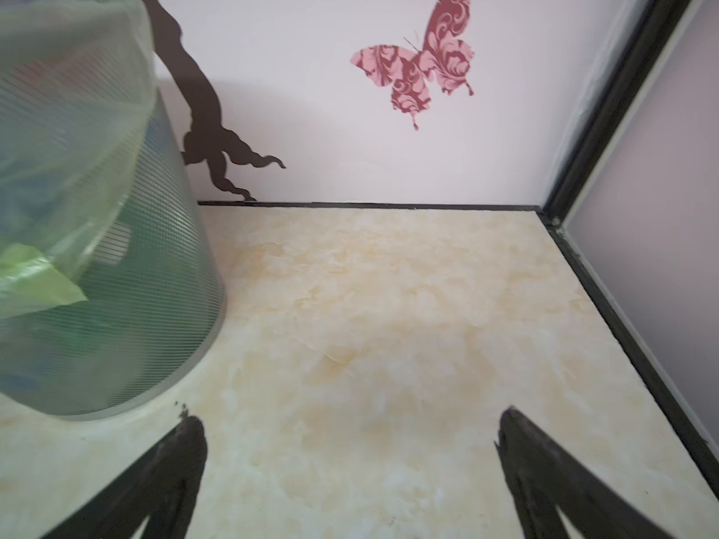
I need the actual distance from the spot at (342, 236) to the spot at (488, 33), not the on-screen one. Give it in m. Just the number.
0.33
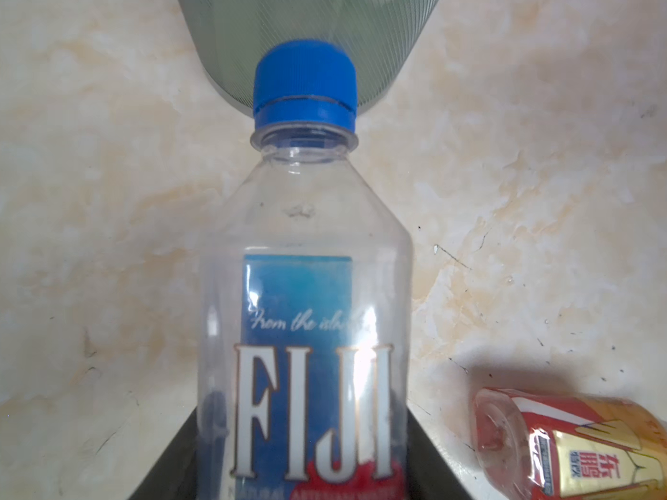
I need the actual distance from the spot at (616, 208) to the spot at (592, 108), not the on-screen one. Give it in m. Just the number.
0.10
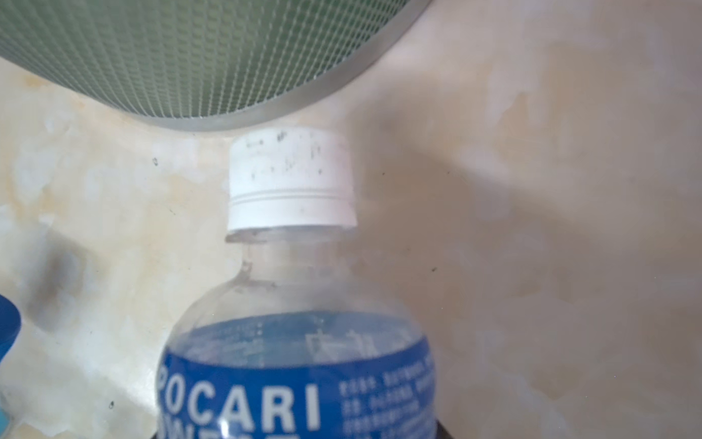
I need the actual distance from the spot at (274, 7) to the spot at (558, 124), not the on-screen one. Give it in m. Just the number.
0.10
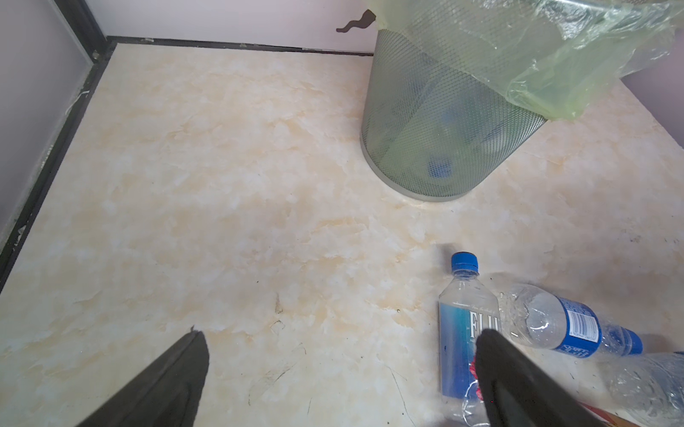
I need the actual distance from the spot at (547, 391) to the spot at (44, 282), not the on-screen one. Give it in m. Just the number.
0.45
